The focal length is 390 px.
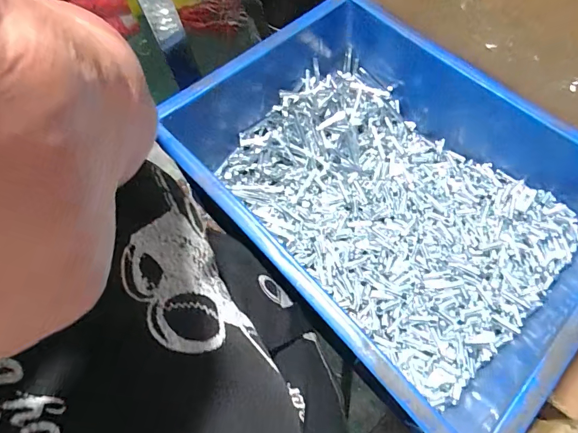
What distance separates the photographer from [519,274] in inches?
14.47

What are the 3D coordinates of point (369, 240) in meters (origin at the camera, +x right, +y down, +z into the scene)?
(0.093, 0.027, 0.433)

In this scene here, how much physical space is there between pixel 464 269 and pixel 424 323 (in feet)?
0.223

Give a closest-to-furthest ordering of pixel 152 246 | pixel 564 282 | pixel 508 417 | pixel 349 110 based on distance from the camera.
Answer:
1. pixel 152 246
2. pixel 508 417
3. pixel 564 282
4. pixel 349 110

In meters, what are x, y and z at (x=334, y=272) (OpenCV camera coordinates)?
(0.052, 0.061, 0.428)

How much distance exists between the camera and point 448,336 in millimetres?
377

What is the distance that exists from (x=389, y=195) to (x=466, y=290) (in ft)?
0.447

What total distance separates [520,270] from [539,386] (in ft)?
0.481

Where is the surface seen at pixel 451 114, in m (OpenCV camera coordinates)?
(0.196, -0.123, 0.440)

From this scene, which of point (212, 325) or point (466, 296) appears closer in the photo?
point (212, 325)

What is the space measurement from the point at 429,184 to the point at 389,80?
149 mm

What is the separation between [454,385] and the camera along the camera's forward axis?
36.4 centimetres

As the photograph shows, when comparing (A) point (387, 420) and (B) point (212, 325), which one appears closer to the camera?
(B) point (212, 325)

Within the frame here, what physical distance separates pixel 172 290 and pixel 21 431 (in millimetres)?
64

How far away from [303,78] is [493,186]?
264 mm

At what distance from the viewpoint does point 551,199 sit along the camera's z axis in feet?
1.256

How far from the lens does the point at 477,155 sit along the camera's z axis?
0.442 metres

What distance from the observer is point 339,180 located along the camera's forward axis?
463mm

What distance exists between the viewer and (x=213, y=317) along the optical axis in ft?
0.605

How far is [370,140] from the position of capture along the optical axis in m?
0.469

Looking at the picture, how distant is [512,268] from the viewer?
1.216 feet

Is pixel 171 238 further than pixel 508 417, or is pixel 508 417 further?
pixel 508 417

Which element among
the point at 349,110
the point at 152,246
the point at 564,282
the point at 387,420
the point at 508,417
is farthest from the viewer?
the point at 387,420
